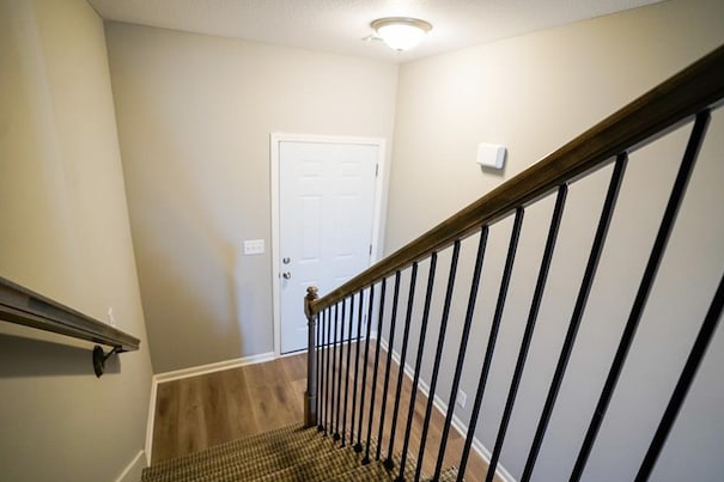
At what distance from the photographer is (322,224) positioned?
3264 mm

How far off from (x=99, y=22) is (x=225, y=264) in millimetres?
1757

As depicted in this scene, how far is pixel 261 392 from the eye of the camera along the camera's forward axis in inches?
120

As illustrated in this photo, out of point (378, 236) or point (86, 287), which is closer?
point (86, 287)

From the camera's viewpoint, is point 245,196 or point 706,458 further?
point 245,196

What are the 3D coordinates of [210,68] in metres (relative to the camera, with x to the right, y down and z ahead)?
(-1.07, -1.21, 2.51)

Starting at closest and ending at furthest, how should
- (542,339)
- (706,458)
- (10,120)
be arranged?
1. (10,120)
2. (706,458)
3. (542,339)

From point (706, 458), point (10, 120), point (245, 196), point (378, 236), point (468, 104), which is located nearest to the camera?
point (10, 120)

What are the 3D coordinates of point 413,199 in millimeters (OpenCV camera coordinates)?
(442, -361, 3074)

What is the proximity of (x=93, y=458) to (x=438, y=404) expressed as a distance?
240 cm

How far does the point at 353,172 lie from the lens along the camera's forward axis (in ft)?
10.6

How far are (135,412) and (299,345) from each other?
5.21 feet

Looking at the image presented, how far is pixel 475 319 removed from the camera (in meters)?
2.45

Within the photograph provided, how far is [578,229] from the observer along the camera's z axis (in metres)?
1.80

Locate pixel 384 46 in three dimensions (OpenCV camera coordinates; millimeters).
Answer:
(160, -1370, 2519)

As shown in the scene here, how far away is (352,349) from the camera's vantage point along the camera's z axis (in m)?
3.65

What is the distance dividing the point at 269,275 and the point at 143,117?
152 cm

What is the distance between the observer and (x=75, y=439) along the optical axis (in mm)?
1198

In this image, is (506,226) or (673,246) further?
(506,226)

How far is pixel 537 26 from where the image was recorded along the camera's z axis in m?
1.86

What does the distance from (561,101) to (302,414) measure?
278cm

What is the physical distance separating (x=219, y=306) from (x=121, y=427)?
1.32 meters

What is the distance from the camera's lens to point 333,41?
2.44 meters
